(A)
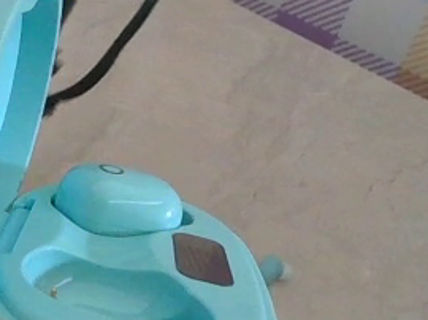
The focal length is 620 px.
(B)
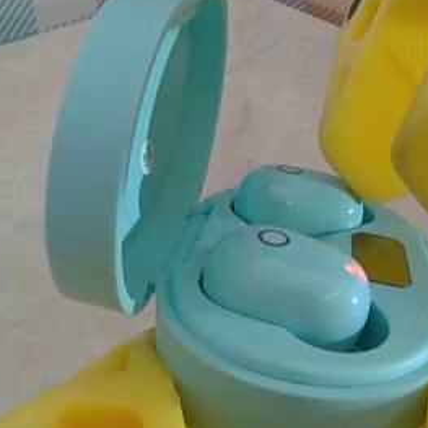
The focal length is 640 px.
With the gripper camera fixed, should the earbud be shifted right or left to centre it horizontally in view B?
left
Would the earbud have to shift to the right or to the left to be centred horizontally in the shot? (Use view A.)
right
